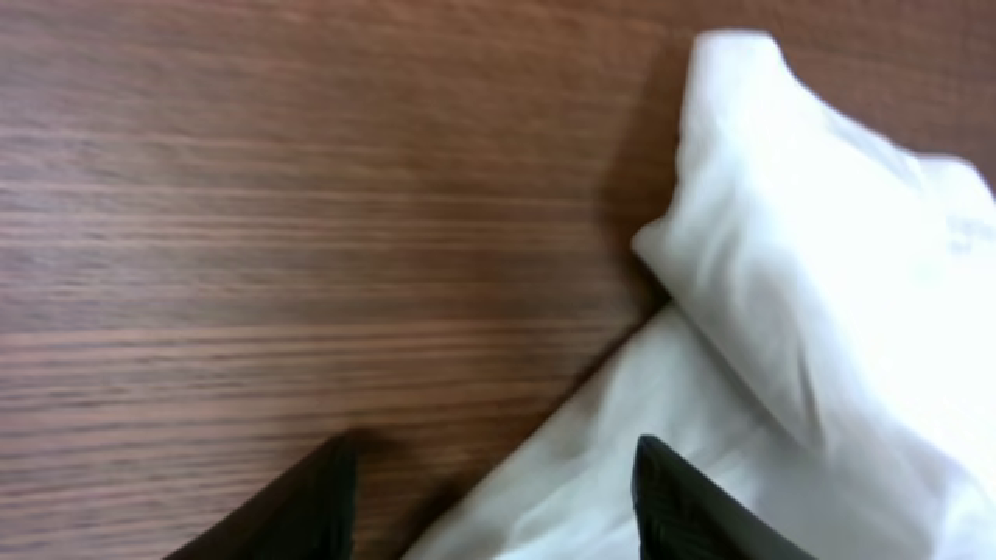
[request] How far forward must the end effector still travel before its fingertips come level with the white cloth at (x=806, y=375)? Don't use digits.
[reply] twenty-nine millimetres
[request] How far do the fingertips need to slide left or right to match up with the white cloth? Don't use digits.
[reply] seventy-six millimetres to the right
